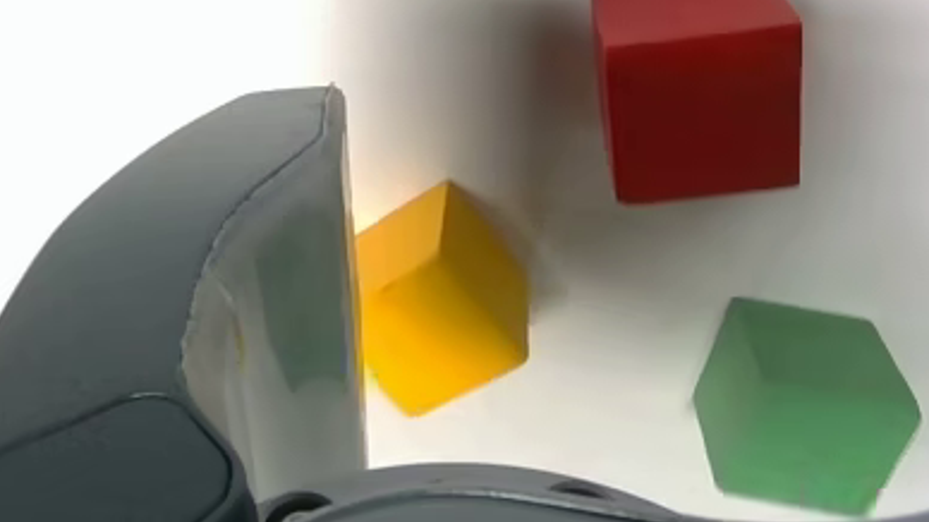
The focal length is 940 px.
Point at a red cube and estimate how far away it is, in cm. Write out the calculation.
Location: (700, 82)
Edge pixels: (600, 98), (800, 73)
Size in the image = √((800 − 600)² + (98 − 73)²) = 202 px
Real size ≈ 4.1 cm
Depth = focal length × real size ÷ size in the image = 940 × 4.1 ÷ 202 = 19.1 cm
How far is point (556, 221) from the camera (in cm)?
26.7
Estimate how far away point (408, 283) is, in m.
0.237
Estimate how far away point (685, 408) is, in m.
0.293
